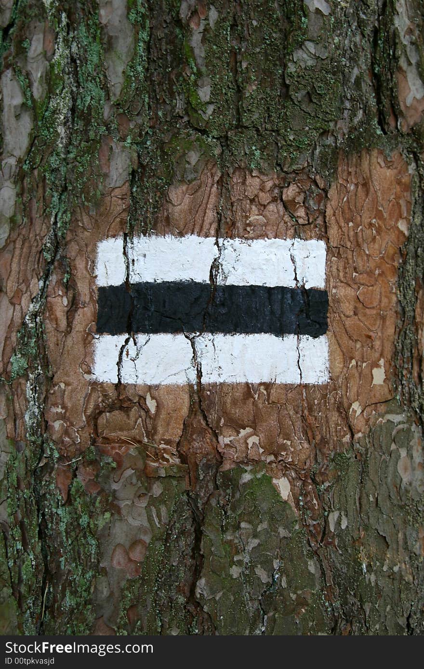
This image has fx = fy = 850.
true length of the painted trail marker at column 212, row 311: 142 millimetres
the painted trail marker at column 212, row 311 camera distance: 530 millimetres
